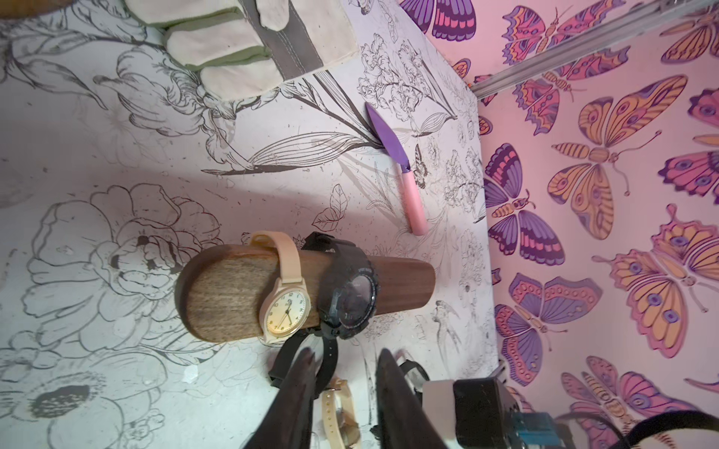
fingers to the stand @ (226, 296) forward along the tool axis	0.041 metres.
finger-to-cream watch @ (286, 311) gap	0.069 metres.
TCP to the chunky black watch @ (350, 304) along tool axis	0.072 metres.
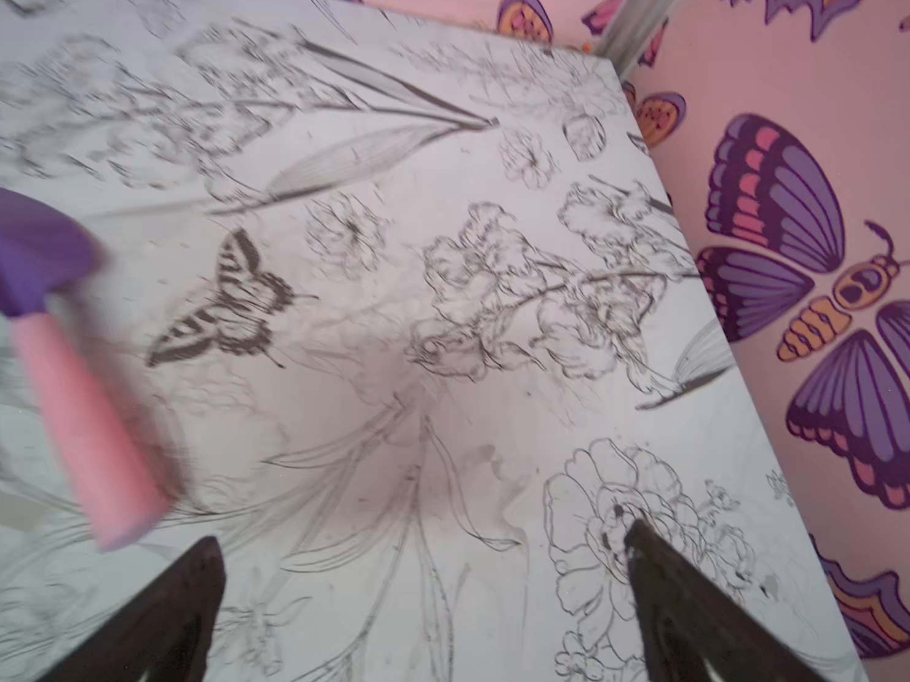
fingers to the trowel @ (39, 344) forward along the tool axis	0.094 metres.
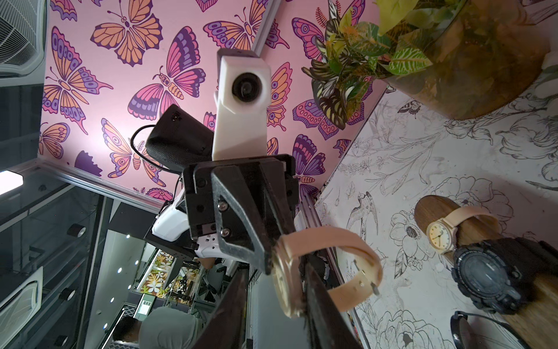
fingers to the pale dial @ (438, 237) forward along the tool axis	0.114 metres.
